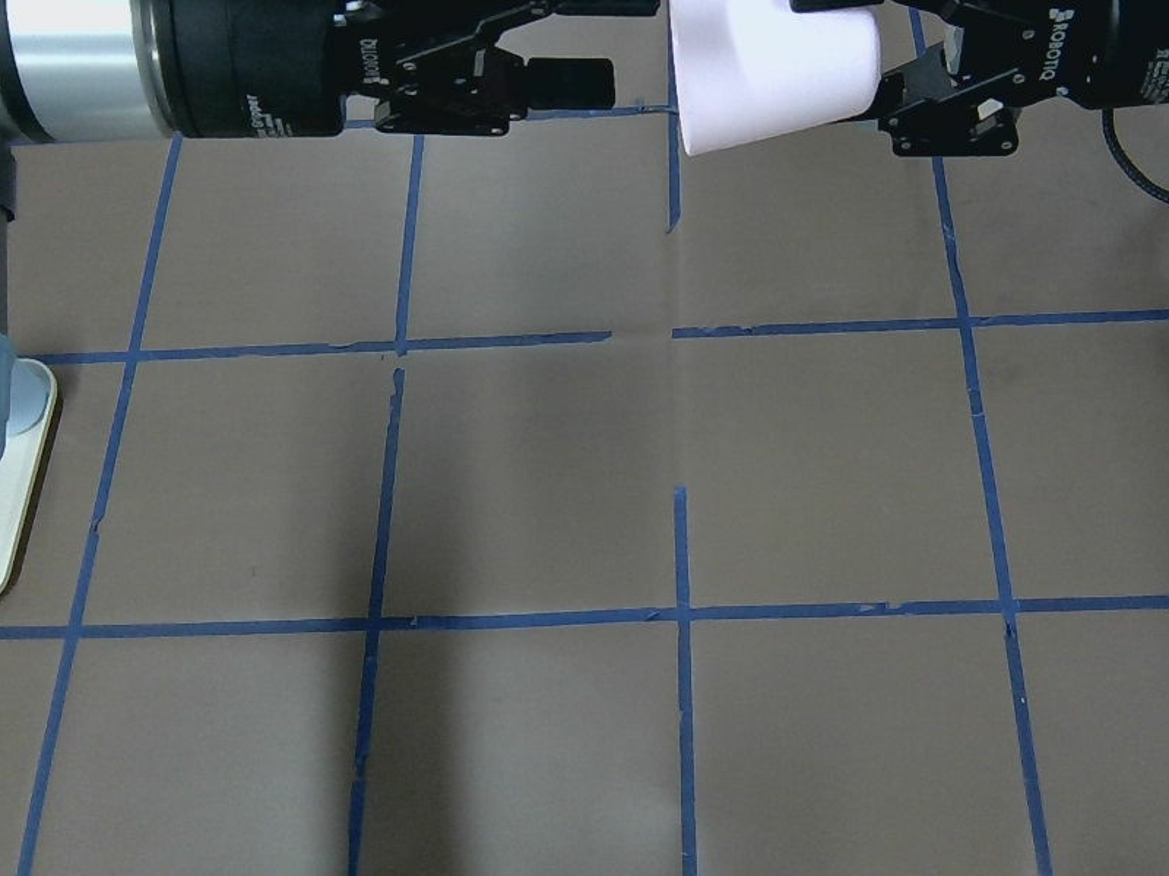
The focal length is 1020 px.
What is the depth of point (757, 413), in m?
0.849
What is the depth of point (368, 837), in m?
0.733
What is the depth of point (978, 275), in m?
0.896
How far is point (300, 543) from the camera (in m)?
0.828
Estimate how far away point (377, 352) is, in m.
0.894
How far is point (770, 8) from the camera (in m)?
0.420
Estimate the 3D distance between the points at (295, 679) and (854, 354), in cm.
51.5
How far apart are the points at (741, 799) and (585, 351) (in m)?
0.376
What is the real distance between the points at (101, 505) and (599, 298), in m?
0.450
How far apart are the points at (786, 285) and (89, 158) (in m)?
0.686
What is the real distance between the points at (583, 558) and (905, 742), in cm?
27.4
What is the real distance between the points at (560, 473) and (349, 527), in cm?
17.6
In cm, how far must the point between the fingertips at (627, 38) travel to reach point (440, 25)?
8.0
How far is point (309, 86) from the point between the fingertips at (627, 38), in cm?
12.6
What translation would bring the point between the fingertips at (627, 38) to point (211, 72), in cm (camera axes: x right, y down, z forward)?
-14.0, 3.1, -6.2
